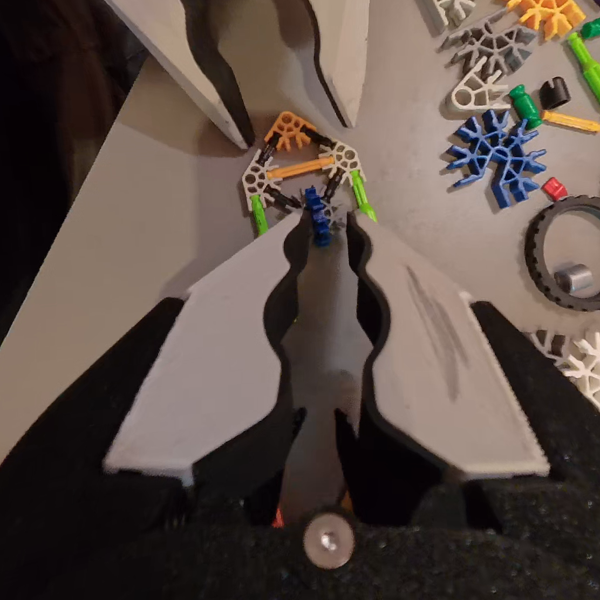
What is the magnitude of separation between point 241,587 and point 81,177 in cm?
26.3

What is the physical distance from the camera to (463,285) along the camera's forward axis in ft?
0.535

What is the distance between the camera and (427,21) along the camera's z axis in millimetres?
161

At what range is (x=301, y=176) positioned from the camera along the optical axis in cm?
16.1

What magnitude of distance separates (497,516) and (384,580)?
0.063ft

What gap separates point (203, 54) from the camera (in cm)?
12.9

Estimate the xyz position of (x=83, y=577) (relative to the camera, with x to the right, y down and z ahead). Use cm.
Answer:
(-2.4, 3.0, 5.3)

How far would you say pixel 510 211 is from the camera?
0.535 feet

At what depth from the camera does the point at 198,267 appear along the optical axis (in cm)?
16.0

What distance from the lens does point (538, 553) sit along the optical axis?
51 millimetres

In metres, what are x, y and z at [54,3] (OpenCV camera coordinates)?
(-0.144, -0.177, 0.254)

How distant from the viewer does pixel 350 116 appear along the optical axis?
0.459ft

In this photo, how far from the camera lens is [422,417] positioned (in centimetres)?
7.1

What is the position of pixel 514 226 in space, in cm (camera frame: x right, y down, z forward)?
(8.5, -3.0, 16.3)

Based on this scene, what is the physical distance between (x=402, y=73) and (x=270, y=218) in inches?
3.06
